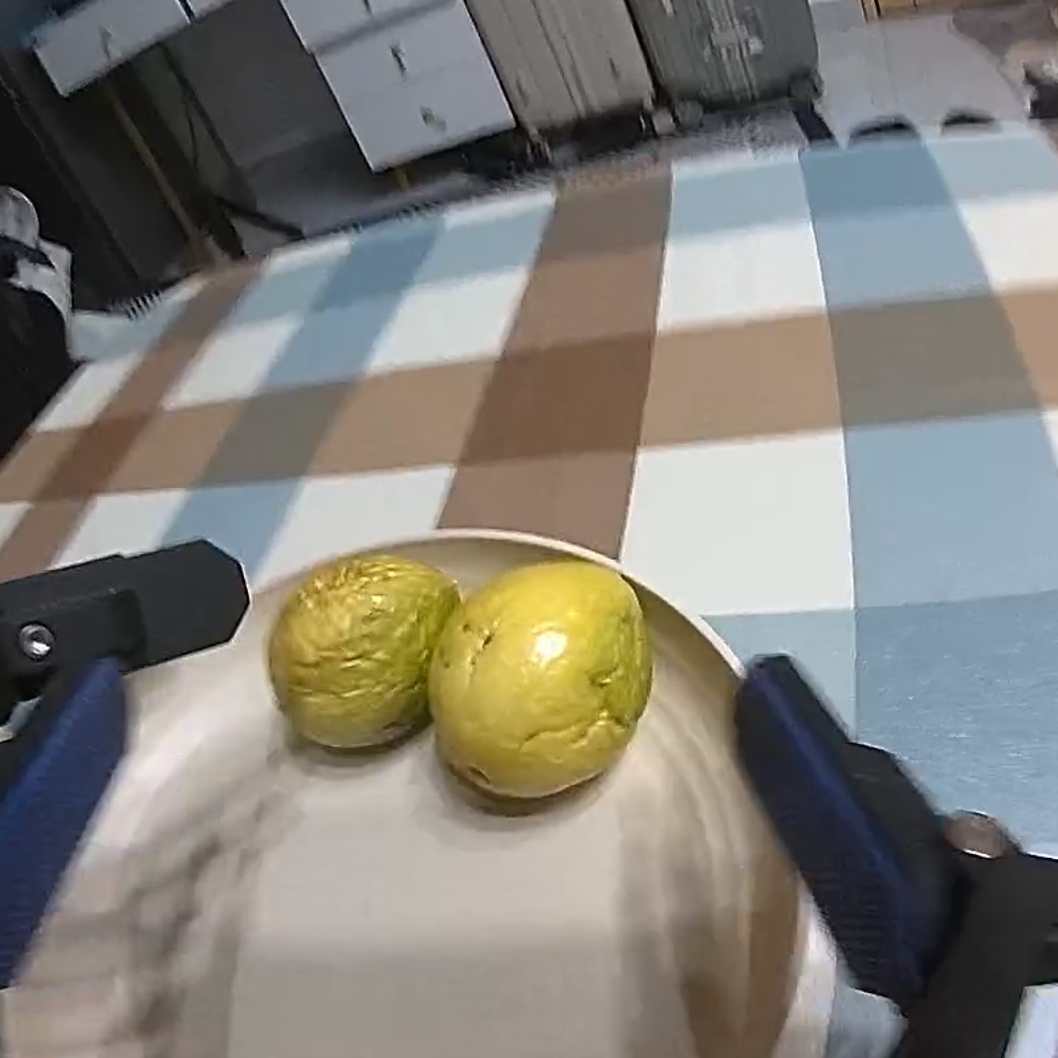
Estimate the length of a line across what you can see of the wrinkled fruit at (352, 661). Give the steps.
Physical span: about 5.1 cm
Edge pixels: (327, 749), (384, 552)
Span in the image = sqrt((384 - 327)^2 + (749 - 552)^2) = 205 px
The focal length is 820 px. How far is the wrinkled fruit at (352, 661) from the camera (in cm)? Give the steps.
Distance = focal length * physical span / span in the image = 820 * 5.1 / 205 = 20.4 cm
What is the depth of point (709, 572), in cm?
21.2
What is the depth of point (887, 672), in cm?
16.7
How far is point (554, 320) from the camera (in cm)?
33.3
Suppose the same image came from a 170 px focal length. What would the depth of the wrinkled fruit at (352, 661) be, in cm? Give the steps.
Distance = focal length * physical span / span in the image = 170 * 5.1 / 205 = 4.2 cm
